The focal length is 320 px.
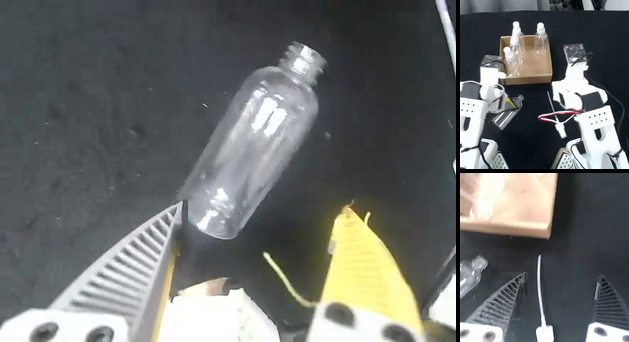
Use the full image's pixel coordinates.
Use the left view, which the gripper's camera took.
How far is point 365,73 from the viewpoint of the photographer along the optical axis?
198 millimetres

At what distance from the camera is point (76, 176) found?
217 mm

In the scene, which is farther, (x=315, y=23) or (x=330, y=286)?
(x=315, y=23)

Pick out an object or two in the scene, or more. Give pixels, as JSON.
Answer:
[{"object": "bottle", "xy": [254, 149]}]

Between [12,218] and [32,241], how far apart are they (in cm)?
2.1

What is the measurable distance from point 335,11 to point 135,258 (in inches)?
6.87

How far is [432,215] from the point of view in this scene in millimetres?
225

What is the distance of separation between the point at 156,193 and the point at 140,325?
5.70 inches

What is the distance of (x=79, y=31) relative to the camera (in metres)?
0.192

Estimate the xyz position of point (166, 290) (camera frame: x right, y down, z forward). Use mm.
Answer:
(-18, 41, 106)

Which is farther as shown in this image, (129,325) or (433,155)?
(433,155)

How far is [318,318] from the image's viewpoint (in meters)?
0.076

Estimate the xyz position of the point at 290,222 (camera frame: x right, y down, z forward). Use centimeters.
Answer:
(4.9, 4.0, 22.6)

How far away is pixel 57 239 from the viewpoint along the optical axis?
229 mm

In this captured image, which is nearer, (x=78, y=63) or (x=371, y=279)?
(x=371, y=279)

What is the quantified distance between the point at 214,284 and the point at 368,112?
0.524 feet

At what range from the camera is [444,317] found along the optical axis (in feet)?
0.804

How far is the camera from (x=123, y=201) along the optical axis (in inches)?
8.72
